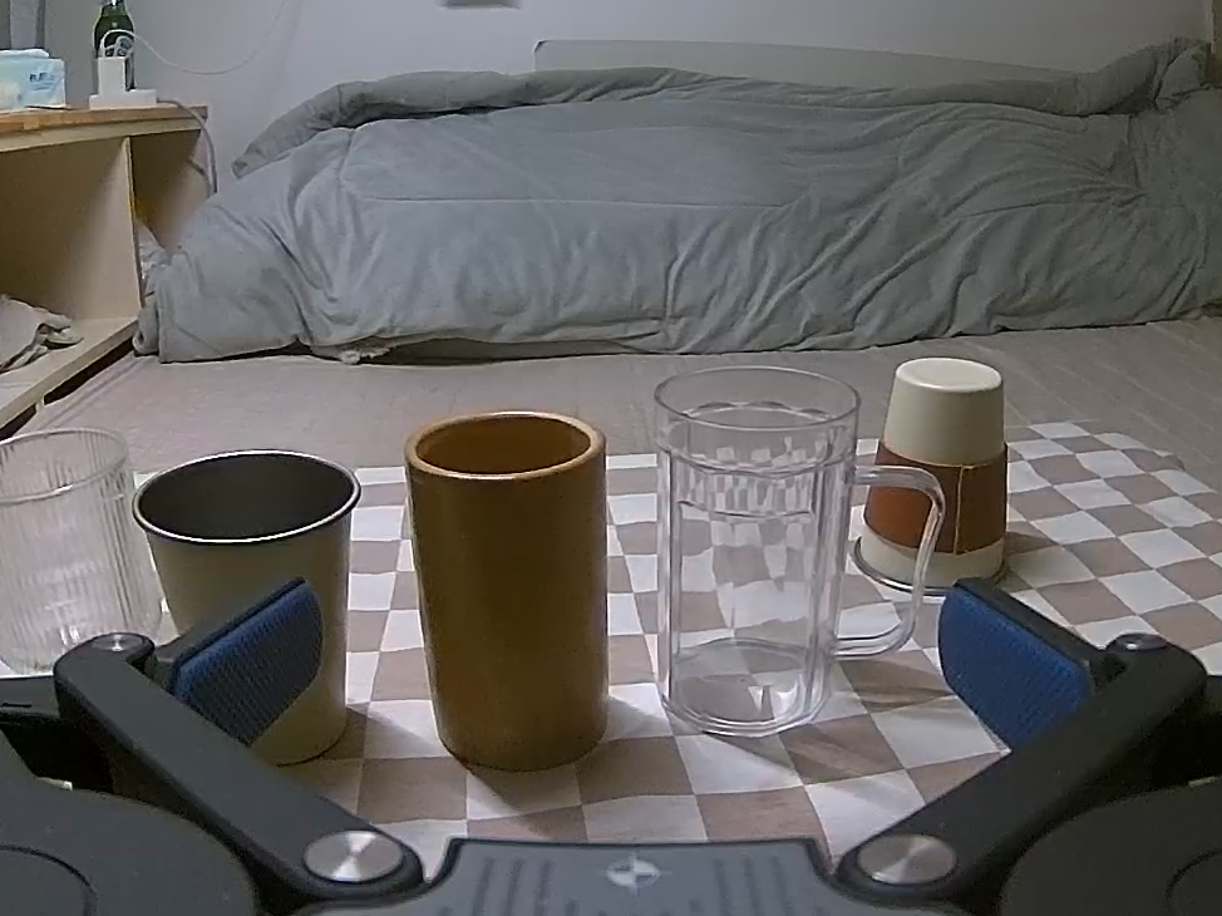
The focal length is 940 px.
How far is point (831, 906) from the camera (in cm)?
5.6
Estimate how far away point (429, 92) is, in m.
1.395
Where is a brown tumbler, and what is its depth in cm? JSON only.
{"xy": [504, 587], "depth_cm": 30.4}
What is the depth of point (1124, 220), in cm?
131.2
